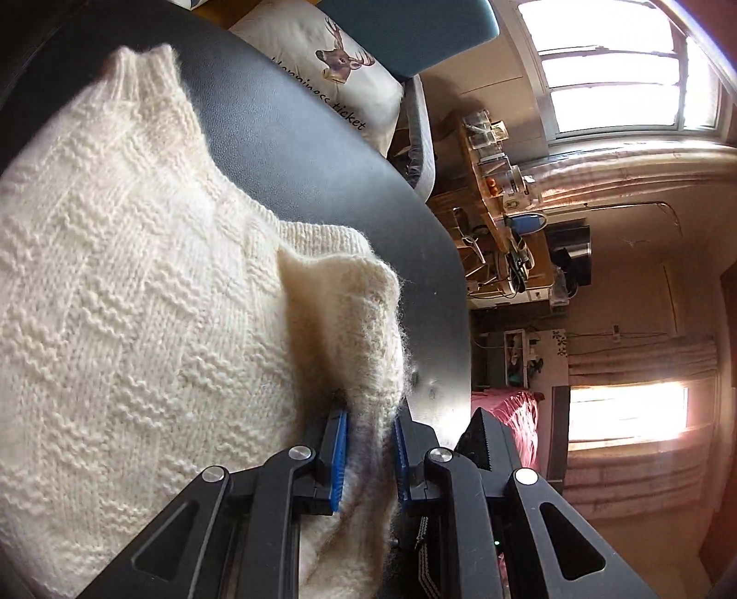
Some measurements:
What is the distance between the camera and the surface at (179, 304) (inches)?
Maybe 4.2 inches.
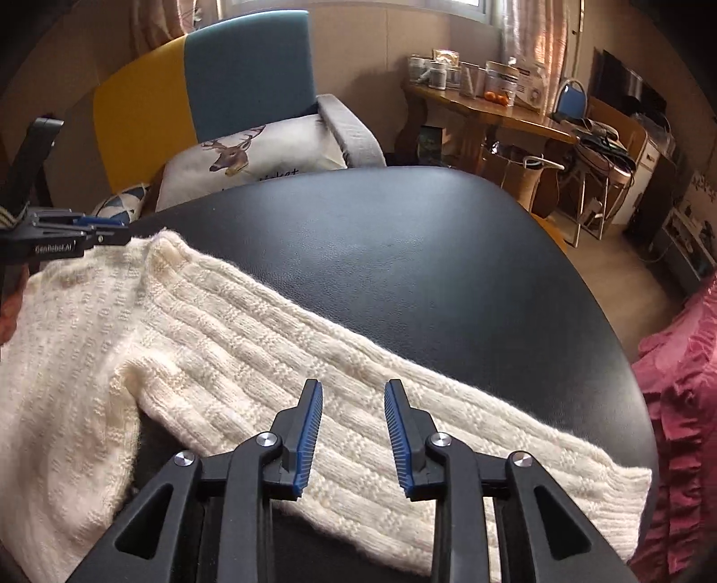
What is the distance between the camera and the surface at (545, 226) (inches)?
Maybe 30.6 inches.
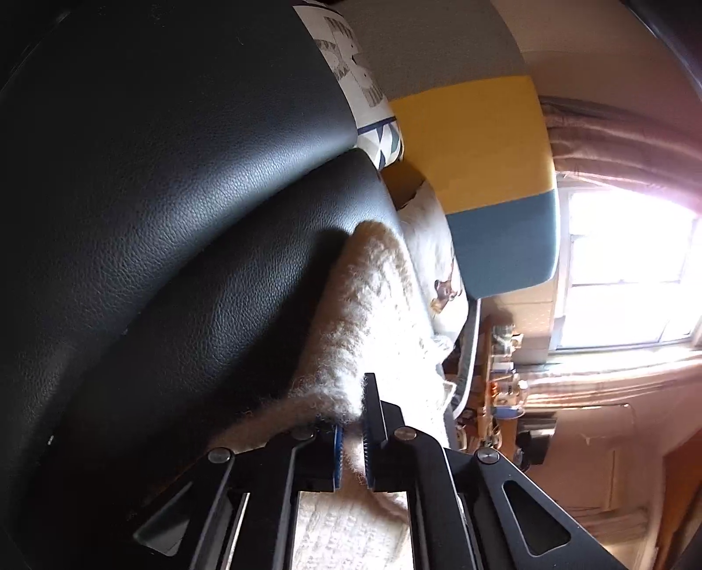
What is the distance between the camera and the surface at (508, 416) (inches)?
Maybe 67.6 inches.
